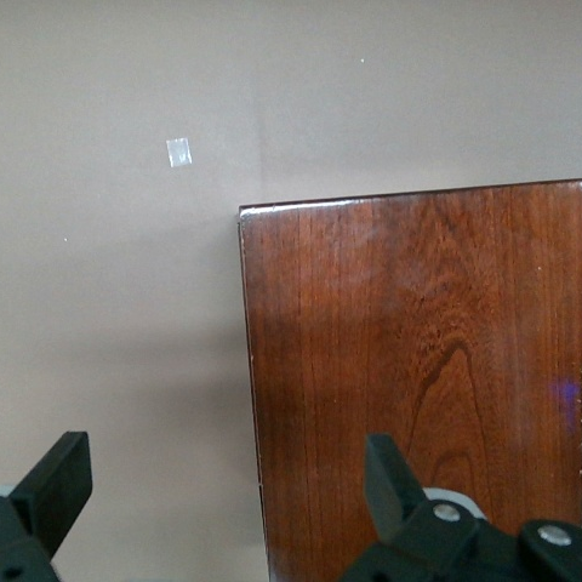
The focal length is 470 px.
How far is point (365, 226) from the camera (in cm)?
34.2
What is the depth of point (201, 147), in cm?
53.9
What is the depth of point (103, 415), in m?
0.582
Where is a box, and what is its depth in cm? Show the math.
Location: (416, 364)
Endpoints: (252, 396), (581, 370)
Apparent span = √((581 − 252)² + (396 − 370)²) = 330 px
Actual span ≈ 25.3 cm
Distance = focal length × actual span ÷ apparent span = 470 × 25.3 ÷ 330 = 36.0 cm
